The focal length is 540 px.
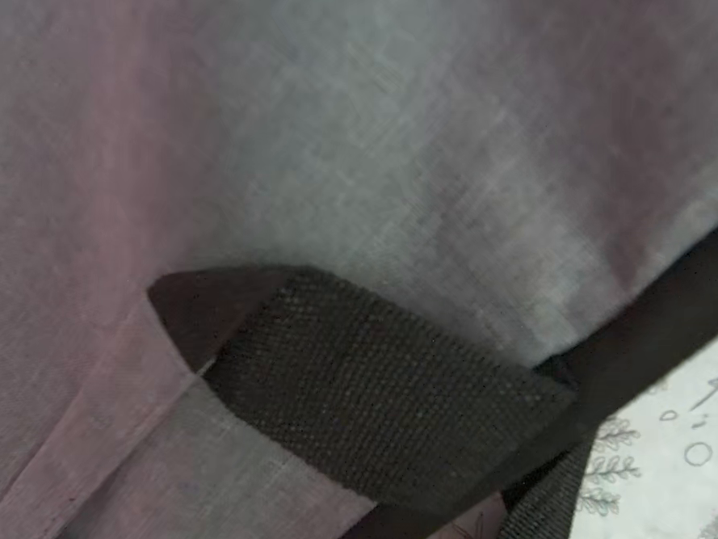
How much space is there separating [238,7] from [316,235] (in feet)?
0.133

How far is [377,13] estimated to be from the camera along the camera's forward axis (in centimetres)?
9.5

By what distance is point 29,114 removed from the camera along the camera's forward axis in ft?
0.459

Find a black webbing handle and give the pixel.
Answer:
(385, 389)

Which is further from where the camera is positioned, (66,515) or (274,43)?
(66,515)

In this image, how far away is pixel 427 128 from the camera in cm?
9.5

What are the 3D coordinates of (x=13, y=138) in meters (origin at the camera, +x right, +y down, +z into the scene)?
(-0.094, -0.033, 0.142)

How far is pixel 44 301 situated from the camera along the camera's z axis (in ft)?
0.462

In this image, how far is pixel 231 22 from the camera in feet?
0.335

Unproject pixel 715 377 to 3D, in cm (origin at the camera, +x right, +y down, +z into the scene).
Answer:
(9.2, 2.7, 14.9)

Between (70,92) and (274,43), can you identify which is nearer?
(274,43)

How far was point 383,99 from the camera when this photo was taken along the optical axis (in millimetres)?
95

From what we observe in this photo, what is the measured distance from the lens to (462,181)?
0.320 ft

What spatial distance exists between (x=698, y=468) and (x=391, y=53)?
13.1 cm

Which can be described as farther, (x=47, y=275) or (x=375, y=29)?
(x=47, y=275)

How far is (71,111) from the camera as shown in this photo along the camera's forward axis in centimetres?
13.3

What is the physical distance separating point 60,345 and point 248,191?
0.253 ft

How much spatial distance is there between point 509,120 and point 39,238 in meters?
0.121
